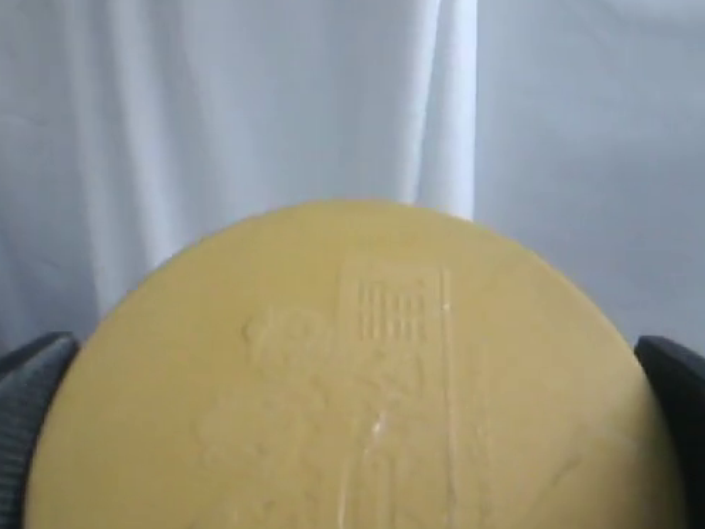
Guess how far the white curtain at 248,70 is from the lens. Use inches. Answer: The white curtain at 248,70 sits about 28.7 inches away.
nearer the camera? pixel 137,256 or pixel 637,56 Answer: The closer one is pixel 637,56.
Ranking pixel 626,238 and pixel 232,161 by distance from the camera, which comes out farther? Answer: Pixel 232,161 is the farther one.
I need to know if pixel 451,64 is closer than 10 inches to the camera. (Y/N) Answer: N
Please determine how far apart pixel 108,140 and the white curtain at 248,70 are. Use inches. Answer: I'd say 11.4 inches.
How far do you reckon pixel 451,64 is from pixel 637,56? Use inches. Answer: I get 6.0 inches.
